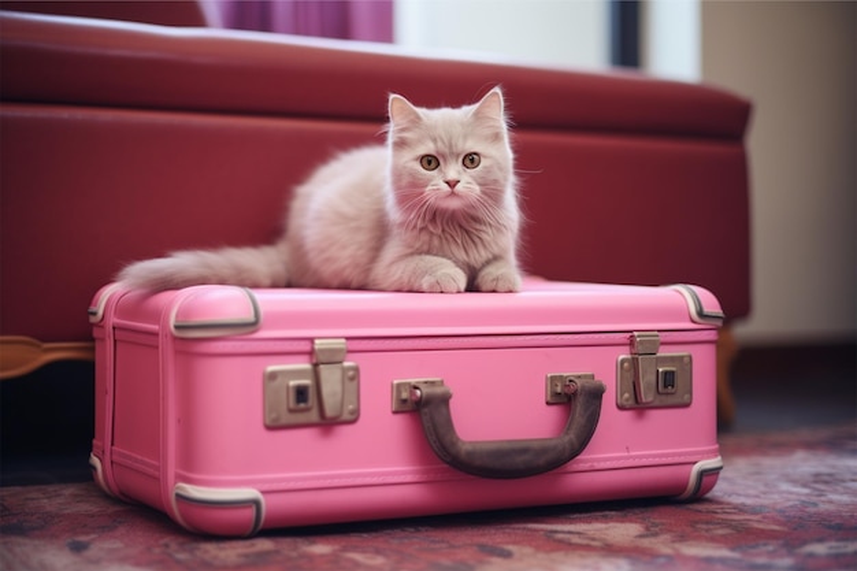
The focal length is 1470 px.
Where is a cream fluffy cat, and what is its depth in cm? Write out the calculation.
Position in the image: (385, 217)
Endpoints: (130, 285), (514, 175)
Apparent span = √((514 − 130)² + (285 − 175)²) = 399 px
True span ≈ 37.0 cm
Distance from the camera = focal length × true span ÷ apparent span = 1470 × 37.0 ÷ 399 = 136.3 cm
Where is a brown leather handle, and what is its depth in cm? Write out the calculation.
Position in the image: (509, 448)
Endpoints: (427, 438), (593, 433)
Apparent span = √((593 − 427)² + (438 − 433)²) = 166 px
True span ≈ 13.8 cm
Distance from the camera = focal length × true span ÷ apparent span = 1470 × 13.8 ÷ 166 = 122.2 cm
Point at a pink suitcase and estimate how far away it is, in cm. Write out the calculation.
Position in the image: (397, 401)
Endpoints: (96, 407), (715, 390)
Apparent span = √((715 − 96)² + (407 − 390)²) = 619 px
True span ≈ 51.9 cm
Distance from the camera = focal length × true span ÷ apparent span = 1470 × 51.9 ÷ 619 = 123.3 cm
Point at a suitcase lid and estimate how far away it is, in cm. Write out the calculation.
Position in the image: (408, 312)
Endpoints: (91, 312), (720, 312)
Apparent span = 720 − 91 = 629 px
True span ≈ 53.1 cm
Distance from the camera = focal length × true span ÷ apparent span = 1470 × 53.1 ÷ 629 = 124.1 cm
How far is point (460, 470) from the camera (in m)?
1.221
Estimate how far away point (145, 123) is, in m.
1.481
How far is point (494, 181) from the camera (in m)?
1.353
